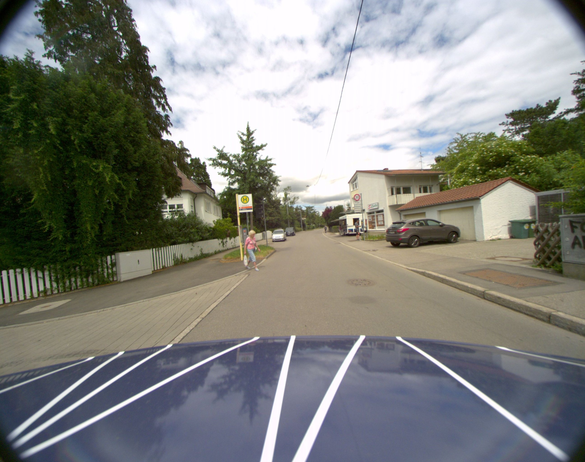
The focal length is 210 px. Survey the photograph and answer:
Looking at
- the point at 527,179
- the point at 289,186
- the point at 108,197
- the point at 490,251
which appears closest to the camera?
the point at 108,197

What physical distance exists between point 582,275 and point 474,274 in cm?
195

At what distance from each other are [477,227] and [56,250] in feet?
63.1

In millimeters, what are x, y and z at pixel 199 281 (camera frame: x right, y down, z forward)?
(-3436, 1758, 7480)

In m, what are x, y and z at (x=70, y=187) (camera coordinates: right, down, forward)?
(-6.98, -1.44, 6.42)

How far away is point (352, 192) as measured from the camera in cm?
3554

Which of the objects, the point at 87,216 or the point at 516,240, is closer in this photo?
the point at 87,216

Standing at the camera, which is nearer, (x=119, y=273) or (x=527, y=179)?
(x=119, y=273)

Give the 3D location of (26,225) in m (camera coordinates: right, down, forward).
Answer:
(-8.40, -0.26, 6.47)

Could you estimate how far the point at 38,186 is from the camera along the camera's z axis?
5845 millimetres

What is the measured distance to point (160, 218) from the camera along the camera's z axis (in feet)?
31.8

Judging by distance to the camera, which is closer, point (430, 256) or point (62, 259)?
point (62, 259)

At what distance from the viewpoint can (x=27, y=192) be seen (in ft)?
19.1

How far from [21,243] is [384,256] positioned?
1411 cm

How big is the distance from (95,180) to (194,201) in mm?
18685

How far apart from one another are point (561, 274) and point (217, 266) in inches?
442

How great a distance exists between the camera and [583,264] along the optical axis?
3.96 m

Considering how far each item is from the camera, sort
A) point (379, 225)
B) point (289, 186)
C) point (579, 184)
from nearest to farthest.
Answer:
point (579, 184)
point (379, 225)
point (289, 186)

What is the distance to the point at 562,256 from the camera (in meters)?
4.29

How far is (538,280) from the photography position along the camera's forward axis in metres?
4.77

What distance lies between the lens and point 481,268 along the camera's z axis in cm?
634

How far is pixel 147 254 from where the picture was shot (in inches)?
349

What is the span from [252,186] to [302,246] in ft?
30.1
